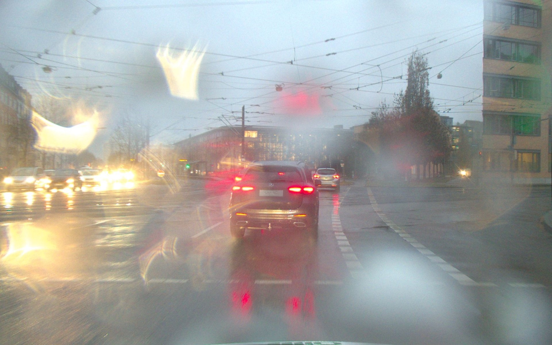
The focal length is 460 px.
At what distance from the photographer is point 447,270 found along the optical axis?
704 cm

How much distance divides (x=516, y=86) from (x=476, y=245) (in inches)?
1717

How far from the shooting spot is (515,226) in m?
12.1

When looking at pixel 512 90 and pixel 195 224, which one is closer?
pixel 195 224

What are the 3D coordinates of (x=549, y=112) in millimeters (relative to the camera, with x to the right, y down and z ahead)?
(27897, -5604, 48068)

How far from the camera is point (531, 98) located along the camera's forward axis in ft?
155

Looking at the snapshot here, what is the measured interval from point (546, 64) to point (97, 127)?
4753 cm

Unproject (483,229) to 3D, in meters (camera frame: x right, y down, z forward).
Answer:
(5.21, 1.46, 11.91)

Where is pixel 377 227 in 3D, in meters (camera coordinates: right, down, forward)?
(2.38, 1.36, 11.41)

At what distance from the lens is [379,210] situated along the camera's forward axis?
53.0 feet

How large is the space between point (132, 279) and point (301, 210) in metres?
3.49

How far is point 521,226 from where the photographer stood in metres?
12.6

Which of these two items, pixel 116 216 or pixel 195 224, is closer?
pixel 195 224

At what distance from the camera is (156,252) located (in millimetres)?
8066

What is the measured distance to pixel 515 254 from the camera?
846 centimetres

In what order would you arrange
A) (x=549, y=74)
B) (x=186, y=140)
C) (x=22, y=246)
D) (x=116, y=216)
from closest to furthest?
(x=22, y=246), (x=116, y=216), (x=186, y=140), (x=549, y=74)

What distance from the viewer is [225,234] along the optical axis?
8.67m

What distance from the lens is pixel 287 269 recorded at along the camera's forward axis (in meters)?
8.61

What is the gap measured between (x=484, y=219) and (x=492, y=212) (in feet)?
10.1

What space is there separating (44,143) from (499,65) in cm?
5285

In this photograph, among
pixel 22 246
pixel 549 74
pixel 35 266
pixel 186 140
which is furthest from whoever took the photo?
pixel 549 74

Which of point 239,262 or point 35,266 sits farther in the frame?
point 239,262

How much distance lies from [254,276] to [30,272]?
3795mm
